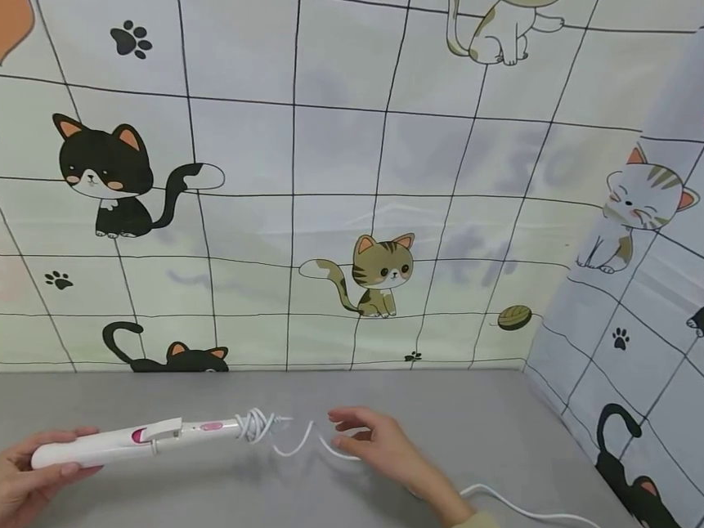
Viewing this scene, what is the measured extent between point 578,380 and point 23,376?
91.0cm

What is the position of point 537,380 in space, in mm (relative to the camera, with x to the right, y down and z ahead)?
(350, 246, 740)

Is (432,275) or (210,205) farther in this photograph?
(432,275)

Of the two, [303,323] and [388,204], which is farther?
[303,323]

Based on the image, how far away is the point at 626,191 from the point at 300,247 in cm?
43.5

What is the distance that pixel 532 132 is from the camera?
0.564 meters

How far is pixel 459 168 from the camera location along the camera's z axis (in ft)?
1.855

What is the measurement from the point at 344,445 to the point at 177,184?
1.356 feet

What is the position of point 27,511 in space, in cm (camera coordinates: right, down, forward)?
(-36.0, 30.5, 40.6)

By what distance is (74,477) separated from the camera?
0.408 m

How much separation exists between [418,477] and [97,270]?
51.3 centimetres

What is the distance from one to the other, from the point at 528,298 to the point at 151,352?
0.664 meters

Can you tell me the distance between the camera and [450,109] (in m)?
0.518

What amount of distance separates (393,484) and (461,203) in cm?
46.1

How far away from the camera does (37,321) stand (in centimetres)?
56.1

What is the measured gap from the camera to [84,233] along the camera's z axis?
0.492 meters

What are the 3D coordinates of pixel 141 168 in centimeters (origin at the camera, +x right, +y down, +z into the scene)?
(-24.6, -12.3, 44.8)

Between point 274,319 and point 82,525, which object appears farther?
point 274,319

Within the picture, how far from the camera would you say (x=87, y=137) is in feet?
1.392

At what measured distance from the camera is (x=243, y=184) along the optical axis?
481 mm

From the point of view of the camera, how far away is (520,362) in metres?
0.780
